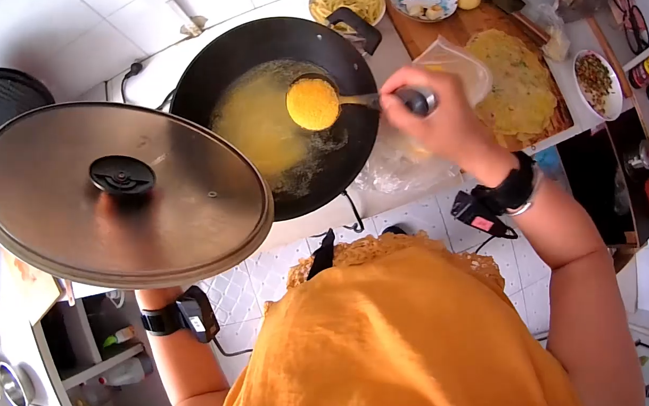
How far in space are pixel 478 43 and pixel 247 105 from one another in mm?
555

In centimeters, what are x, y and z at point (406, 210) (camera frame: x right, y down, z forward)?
(35.4, 3.7, 138.4)

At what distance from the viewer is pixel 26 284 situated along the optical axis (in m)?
0.710

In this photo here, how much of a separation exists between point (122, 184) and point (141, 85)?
57.7cm

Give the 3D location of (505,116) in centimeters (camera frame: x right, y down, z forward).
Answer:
(40.7, -18.1, 62.8)

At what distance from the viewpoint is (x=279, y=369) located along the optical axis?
0.840ft

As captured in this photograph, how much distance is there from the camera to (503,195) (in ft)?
1.042

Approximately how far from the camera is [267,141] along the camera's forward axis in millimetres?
573

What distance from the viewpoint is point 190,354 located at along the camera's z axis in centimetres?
34.2

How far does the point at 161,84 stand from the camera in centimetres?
71.4

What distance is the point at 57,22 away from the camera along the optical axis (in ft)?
1.525

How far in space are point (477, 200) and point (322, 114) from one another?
0.281 meters

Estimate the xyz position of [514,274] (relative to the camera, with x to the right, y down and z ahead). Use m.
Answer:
(0.879, 0.335, 1.297)

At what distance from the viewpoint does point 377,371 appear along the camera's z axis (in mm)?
238

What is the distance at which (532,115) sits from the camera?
2.074ft
